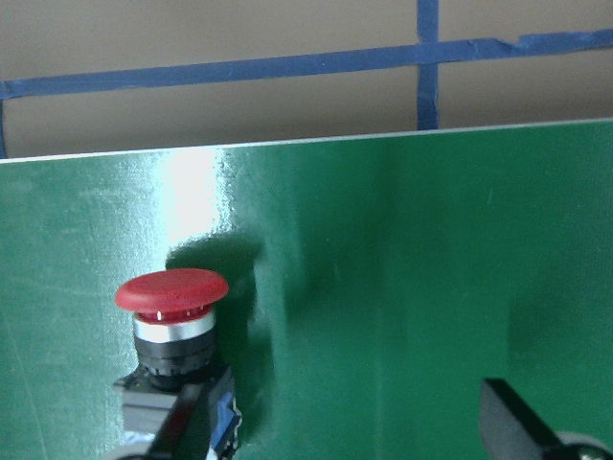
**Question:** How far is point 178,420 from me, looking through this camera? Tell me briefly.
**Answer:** 121 millimetres from the camera.

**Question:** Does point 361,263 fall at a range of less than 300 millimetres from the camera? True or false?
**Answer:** True.

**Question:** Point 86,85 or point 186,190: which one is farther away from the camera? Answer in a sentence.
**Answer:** Point 86,85 is deeper.

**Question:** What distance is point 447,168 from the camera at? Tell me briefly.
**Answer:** Maybe 156 millimetres.

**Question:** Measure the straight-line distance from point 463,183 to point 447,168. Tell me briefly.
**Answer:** Straight line: 8 millimetres.

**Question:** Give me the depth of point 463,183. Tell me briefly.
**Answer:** 157 millimetres, roughly.

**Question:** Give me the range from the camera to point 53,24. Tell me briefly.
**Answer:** About 242 millimetres.

